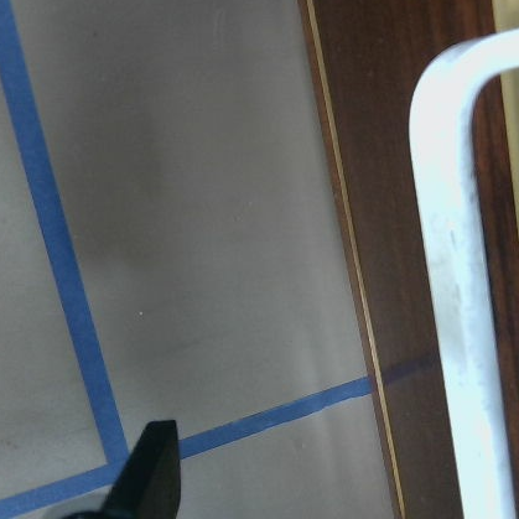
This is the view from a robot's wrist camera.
**Question:** how far should the hand go to the side and up or down to be in front of the white bar handle located at 457,297
No need to be exact.
**Answer:** In its own frame, the gripper should go toward the white bar handle located at 457,297 by 0.02 m right and 0.05 m up.

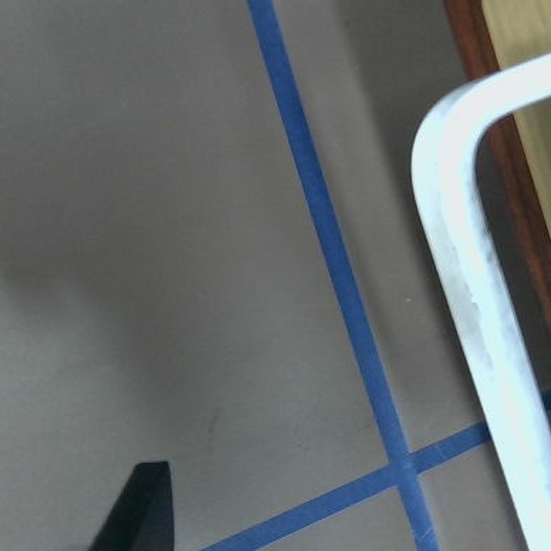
**Question:** how far should the hand go to the side and up or down to be in front of the white bent handle located at 483,306
No need to be exact.
**Answer:** In its own frame, the gripper should go toward the white bent handle located at 483,306 by 0.02 m right and 0.05 m up.

